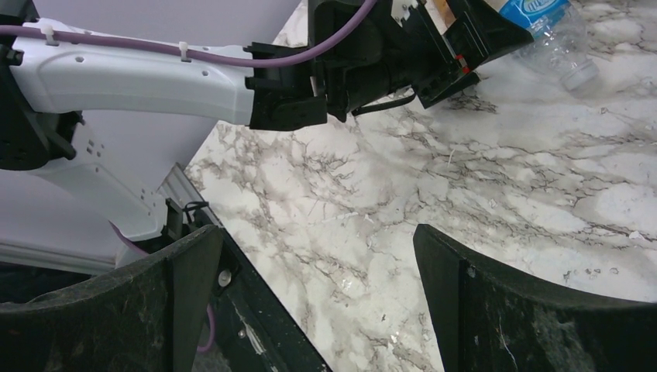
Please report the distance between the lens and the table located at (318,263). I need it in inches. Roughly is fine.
The camera is 19 in from the table located at (318,263).

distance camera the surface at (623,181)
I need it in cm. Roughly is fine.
The surface at (623,181) sits about 32 cm away.

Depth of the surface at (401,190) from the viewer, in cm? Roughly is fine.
Depth: 45 cm.

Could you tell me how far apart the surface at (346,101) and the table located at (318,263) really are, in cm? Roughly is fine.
Roughly 24 cm in a straight line.

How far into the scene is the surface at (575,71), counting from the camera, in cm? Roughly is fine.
The surface at (575,71) sits about 38 cm away.

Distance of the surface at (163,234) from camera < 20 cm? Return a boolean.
False

